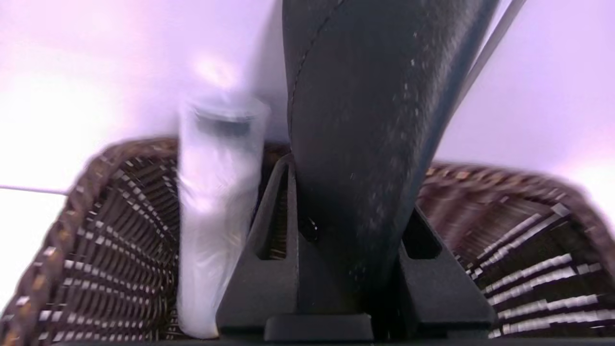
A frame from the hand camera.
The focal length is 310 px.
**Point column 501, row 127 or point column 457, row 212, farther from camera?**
point column 457, row 212

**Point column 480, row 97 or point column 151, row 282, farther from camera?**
point column 151, row 282

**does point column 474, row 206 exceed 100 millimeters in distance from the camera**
yes

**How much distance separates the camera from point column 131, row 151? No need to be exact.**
184 millimeters

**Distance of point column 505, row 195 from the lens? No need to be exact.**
189 millimeters

